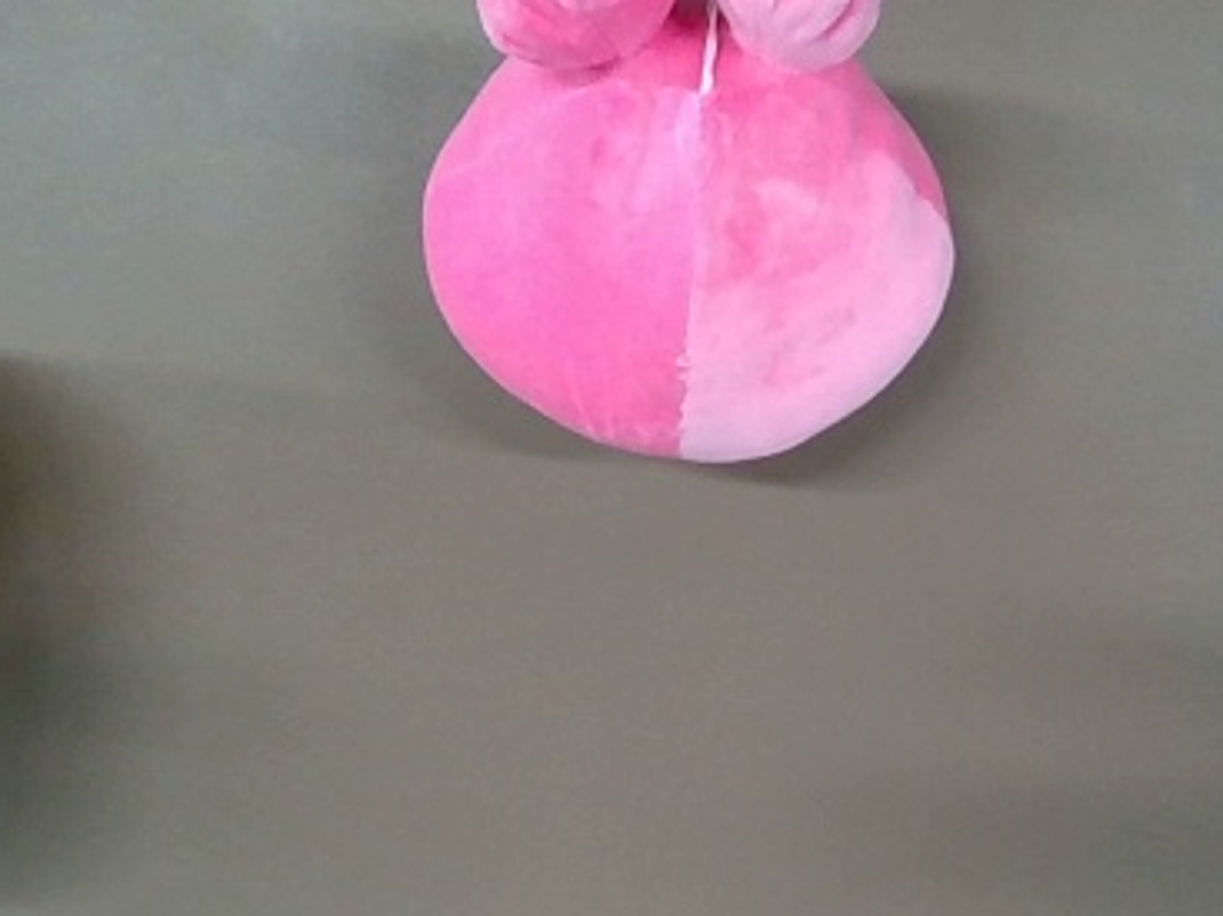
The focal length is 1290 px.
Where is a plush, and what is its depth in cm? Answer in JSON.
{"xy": [688, 231], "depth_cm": 38.8}
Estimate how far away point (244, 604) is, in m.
0.568
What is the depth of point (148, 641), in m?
0.573
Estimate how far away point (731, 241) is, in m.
0.391
